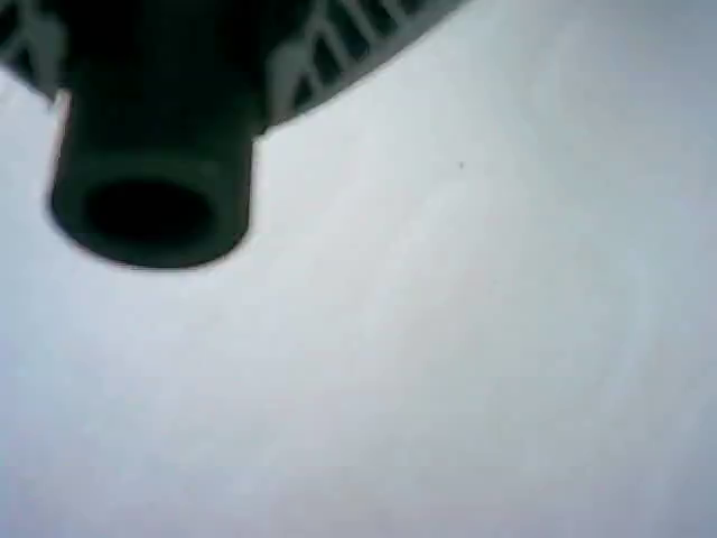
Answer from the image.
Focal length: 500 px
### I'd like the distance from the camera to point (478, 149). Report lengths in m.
0.234m

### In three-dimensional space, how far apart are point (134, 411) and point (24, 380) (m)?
0.055m

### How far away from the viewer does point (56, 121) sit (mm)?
222mm

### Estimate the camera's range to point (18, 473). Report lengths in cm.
25.8cm

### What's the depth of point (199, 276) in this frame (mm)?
240mm

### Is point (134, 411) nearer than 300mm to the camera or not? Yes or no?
Yes

